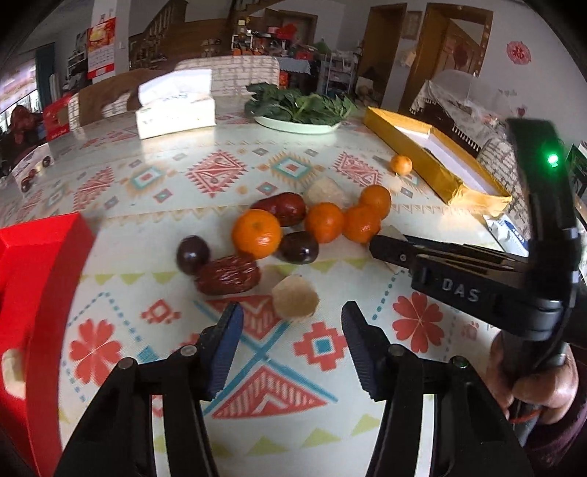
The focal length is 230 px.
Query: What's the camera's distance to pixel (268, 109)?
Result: about 12.7 inches
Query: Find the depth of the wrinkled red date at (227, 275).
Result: about 5.2 inches
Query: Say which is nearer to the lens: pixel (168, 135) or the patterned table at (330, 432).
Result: the patterned table at (330, 432)
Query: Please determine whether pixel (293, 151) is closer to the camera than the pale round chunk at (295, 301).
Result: nope
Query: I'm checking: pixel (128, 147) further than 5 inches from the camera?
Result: yep
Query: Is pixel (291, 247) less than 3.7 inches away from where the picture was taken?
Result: nope
